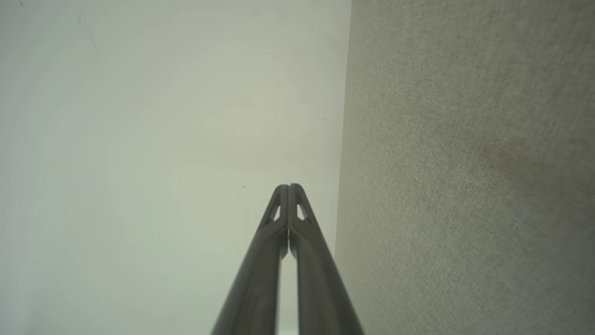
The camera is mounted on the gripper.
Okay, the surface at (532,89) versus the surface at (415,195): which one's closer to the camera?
the surface at (532,89)
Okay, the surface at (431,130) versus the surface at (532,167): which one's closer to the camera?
the surface at (532,167)
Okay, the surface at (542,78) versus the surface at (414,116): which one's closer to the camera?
the surface at (542,78)
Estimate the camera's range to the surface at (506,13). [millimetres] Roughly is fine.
119 mm
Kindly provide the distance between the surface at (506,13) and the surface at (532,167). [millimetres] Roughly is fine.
86 mm
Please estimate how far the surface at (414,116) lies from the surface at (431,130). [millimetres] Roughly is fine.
28 mm
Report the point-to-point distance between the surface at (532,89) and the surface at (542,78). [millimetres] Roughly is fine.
6 mm
